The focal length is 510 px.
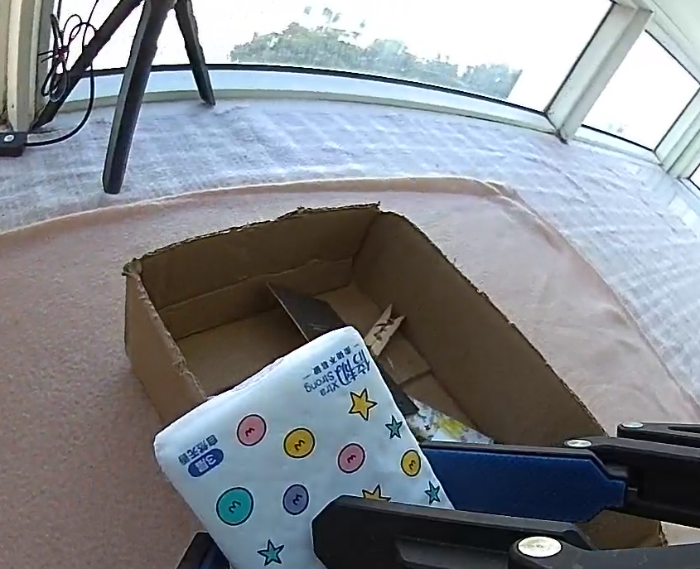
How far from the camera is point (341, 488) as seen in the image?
0.104 m

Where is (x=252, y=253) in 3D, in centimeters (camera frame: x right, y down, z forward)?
(-5.1, -1.8, 26.6)

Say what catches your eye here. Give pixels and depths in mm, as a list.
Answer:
- quilted cover [336,145]: 514 mm
- small black tripod [145,62]: 334 mm

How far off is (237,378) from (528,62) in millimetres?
799

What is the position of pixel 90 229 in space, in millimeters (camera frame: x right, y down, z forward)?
(-169, -45, 308)

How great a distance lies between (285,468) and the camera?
10.0 centimetres

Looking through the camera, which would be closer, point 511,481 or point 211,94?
point 511,481

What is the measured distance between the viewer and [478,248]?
45.2 cm

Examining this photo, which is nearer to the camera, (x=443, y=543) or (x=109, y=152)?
(x=443, y=543)

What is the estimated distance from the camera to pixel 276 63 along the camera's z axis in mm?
574

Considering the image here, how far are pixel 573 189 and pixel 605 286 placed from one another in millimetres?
275

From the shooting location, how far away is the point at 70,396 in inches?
8.65

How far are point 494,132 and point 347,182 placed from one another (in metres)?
0.416

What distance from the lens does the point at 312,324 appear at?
0.903 ft

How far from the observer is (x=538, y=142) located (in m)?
0.839

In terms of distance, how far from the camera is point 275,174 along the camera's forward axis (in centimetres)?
42.8

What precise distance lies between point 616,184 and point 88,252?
91.3cm

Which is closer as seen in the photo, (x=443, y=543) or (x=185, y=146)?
(x=443, y=543)
